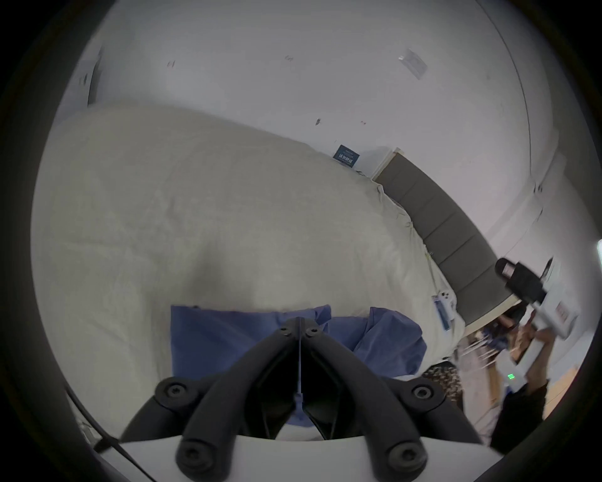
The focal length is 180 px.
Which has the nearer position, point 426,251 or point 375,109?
point 426,251

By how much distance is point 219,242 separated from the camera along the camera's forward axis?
274 mm

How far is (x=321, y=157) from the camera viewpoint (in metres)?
0.96

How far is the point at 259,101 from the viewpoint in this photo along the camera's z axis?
2.581 feet

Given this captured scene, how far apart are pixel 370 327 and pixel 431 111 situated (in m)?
1.58

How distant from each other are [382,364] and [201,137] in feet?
2.51

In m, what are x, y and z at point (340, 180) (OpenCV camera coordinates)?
(0.179, -0.282, 0.782)

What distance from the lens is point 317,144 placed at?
3.477ft

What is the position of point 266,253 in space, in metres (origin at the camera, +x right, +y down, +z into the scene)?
(-0.062, 0.021, 0.312)

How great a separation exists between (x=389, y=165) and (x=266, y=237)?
1176mm

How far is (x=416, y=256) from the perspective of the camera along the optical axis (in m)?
0.67

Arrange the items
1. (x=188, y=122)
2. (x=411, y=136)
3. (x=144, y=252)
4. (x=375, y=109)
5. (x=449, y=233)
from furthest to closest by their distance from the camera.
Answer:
(x=411, y=136) → (x=375, y=109) → (x=449, y=233) → (x=188, y=122) → (x=144, y=252)

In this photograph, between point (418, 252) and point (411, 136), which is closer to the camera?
point (418, 252)

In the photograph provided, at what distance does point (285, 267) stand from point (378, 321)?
0.631 ft

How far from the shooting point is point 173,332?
0.15 m

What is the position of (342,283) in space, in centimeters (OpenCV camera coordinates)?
(8.7, 8.9, 36.4)

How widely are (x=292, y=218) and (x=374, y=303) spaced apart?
0.916 ft

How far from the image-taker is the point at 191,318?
0.569 feet

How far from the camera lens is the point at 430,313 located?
1.574ft

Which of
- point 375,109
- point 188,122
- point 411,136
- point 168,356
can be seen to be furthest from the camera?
point 411,136

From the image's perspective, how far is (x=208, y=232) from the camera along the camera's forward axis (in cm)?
27.5

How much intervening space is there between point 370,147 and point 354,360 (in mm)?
1374

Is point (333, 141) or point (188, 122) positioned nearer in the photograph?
point (188, 122)
